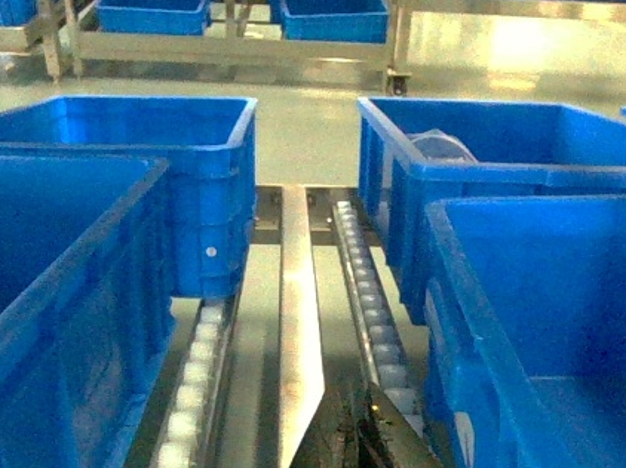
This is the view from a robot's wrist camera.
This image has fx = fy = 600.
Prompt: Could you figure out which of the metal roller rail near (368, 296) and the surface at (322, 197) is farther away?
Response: surface at (322, 197)

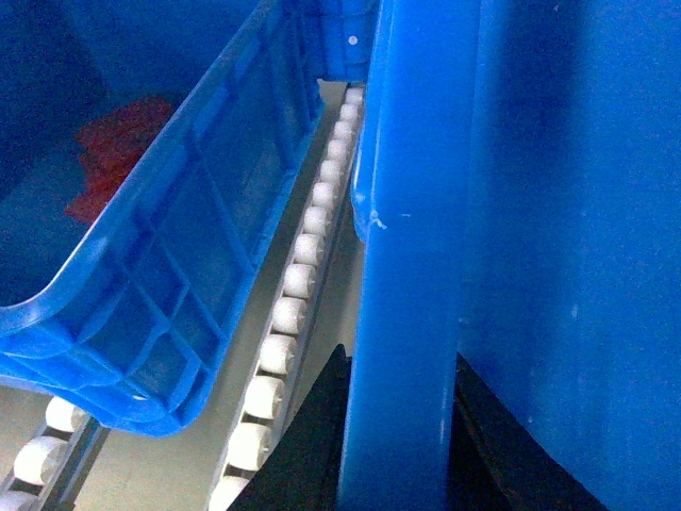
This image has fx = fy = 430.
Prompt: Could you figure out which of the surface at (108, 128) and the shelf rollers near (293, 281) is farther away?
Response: surface at (108, 128)

